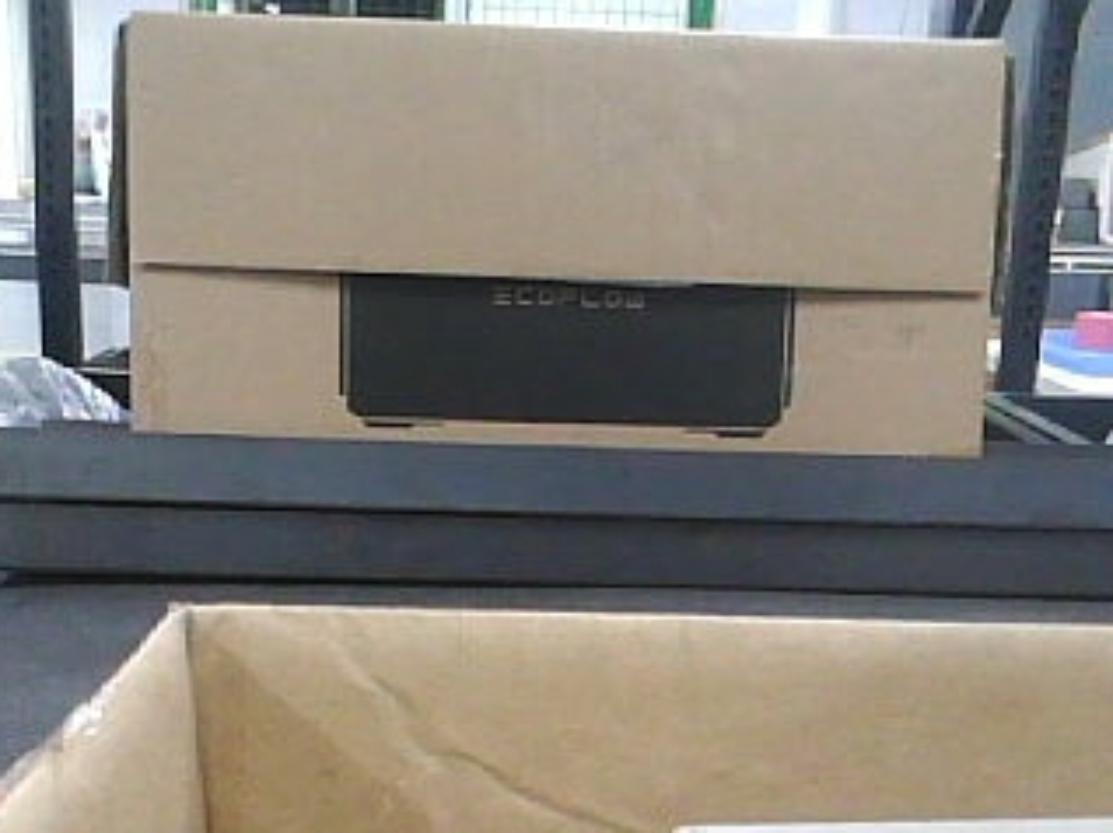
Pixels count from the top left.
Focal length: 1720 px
The span of the box at pixel column 565, row 236 along its longest direction is 18.8 inches.
